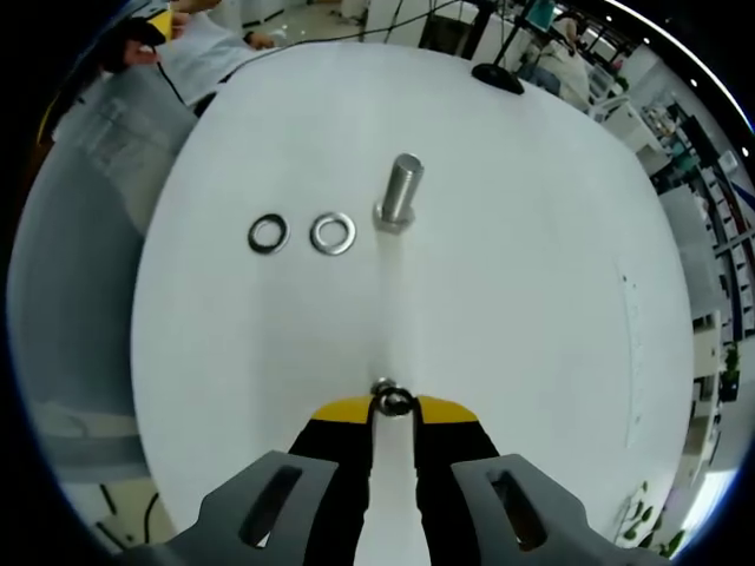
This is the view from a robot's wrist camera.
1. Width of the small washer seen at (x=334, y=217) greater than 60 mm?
nope
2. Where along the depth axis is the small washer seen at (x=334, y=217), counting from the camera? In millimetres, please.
189 mm
